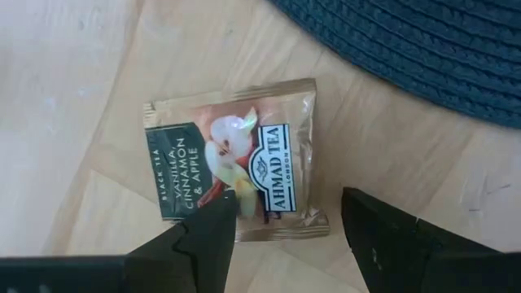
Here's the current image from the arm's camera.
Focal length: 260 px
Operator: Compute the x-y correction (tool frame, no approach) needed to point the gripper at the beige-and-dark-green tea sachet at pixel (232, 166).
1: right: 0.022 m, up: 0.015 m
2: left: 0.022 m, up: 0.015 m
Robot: 2
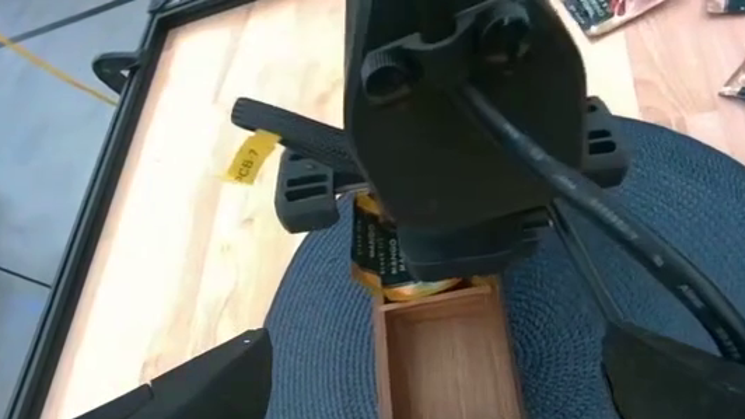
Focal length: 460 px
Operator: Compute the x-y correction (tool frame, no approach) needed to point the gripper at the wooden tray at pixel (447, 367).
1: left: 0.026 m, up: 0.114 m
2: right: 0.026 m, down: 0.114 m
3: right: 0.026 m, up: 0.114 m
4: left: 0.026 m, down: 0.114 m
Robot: 2
